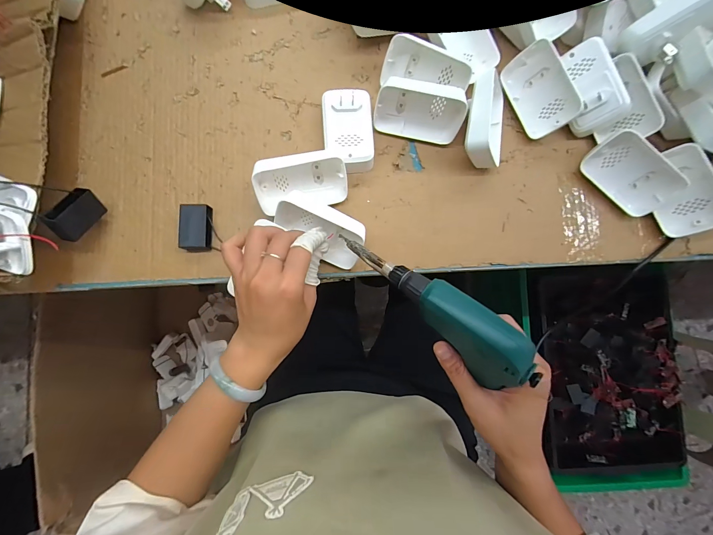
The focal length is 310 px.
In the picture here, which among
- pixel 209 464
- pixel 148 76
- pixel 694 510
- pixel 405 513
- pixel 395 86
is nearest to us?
pixel 405 513

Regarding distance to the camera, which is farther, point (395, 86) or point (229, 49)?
point (229, 49)

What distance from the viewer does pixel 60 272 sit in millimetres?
333

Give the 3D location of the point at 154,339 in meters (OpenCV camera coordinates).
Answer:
(-0.674, 0.239, 1.020)

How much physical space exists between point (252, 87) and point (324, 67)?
0.09 m

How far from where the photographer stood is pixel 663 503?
1101 mm

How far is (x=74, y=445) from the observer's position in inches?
29.10

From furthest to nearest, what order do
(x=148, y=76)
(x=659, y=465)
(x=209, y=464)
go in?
1. (x=659, y=465)
2. (x=148, y=76)
3. (x=209, y=464)

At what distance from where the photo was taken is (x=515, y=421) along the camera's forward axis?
25.7cm

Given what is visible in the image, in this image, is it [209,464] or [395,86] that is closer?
[209,464]

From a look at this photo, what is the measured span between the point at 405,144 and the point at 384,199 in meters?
0.07

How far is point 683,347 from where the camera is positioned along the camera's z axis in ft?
3.65

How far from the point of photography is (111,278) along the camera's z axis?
0.34 m

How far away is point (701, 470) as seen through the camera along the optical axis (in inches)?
43.94

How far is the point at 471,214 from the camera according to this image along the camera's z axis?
363mm

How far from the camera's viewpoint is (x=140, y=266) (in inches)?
13.33

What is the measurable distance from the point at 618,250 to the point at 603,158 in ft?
0.37

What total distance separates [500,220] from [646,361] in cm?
76.0

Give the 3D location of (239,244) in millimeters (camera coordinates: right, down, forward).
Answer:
(-109, -22, 285)

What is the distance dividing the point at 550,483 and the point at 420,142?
1.243ft

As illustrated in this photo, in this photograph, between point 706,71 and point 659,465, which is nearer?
point 706,71

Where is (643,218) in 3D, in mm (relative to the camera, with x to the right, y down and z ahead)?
(345, -58, 367)

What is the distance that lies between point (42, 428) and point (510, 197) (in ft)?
3.35
